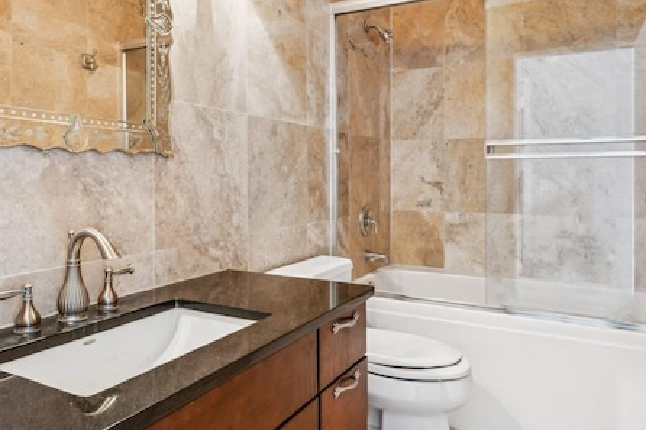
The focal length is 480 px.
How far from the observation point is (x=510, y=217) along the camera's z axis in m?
2.58

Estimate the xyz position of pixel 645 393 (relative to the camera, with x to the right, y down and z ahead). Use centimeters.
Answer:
(123, 67, 188)

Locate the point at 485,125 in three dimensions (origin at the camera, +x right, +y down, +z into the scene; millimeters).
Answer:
(934, -518, 2740)

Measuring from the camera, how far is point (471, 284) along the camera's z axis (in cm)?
282

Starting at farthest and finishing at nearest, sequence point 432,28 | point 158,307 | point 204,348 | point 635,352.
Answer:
point 432,28
point 635,352
point 158,307
point 204,348

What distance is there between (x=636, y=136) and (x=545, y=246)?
669 mm

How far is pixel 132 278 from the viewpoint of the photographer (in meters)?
1.33

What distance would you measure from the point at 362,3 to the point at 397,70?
2.52 feet

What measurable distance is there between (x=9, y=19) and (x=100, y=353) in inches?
29.6

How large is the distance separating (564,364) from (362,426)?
1071mm

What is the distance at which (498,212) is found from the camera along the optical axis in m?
2.62

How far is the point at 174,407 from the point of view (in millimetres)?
728

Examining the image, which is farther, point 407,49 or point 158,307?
point 407,49

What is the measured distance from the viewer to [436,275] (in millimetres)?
2933

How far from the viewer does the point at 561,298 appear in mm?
2319

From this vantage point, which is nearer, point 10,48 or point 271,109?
point 10,48

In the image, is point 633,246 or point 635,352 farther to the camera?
point 633,246

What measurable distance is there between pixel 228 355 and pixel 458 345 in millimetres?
1596

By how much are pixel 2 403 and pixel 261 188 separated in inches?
50.3

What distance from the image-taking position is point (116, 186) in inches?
50.5

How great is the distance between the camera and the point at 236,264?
176cm

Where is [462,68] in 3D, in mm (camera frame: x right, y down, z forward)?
(842, -885, 2861)

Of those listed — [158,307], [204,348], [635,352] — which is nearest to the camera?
[204,348]
